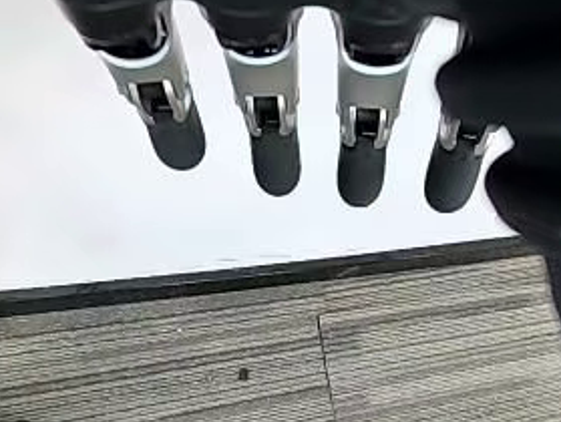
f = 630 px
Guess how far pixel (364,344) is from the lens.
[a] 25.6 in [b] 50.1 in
[a] 25.6 in
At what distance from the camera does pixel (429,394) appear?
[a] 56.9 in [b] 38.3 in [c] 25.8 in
[c] 25.8 in
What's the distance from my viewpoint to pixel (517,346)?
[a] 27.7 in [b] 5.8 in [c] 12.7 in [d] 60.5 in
[a] 27.7 in
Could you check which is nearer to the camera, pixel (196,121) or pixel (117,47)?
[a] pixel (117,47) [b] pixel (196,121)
[a] pixel (117,47)
